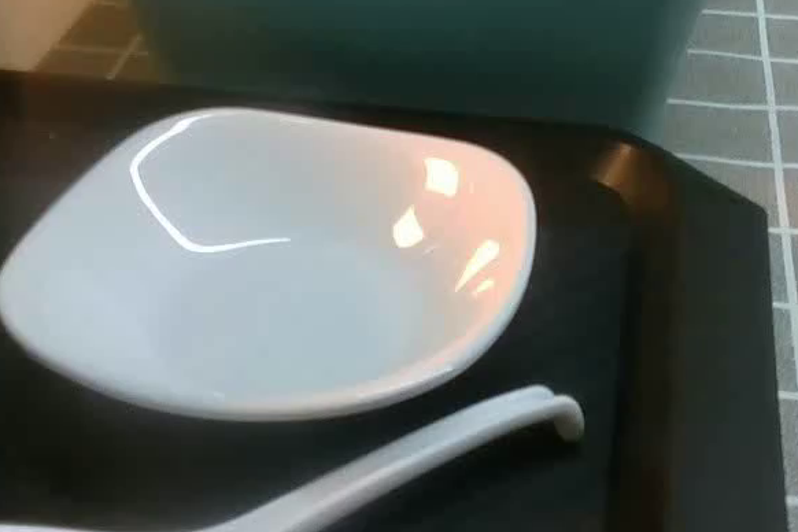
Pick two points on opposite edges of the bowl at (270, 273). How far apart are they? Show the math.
Actual span ≈ 12.8 cm
Edges: (26, 234), (516, 305)
Span in the image = √((516 − 26)² + (305 − 234)²) = 495 px
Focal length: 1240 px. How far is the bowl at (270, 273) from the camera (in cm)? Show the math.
Depth = focal length × actual span ÷ span in the image = 1240 × 12.8 ÷ 495 = 32.1 cm
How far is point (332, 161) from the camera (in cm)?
36.8
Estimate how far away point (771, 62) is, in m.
0.491
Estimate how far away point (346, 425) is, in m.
0.314
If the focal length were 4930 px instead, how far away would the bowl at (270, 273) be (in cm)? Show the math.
Depth = focal length × actual span ÷ span in the image = 4930 × 12.8 ÷ 495 = 127.5 cm
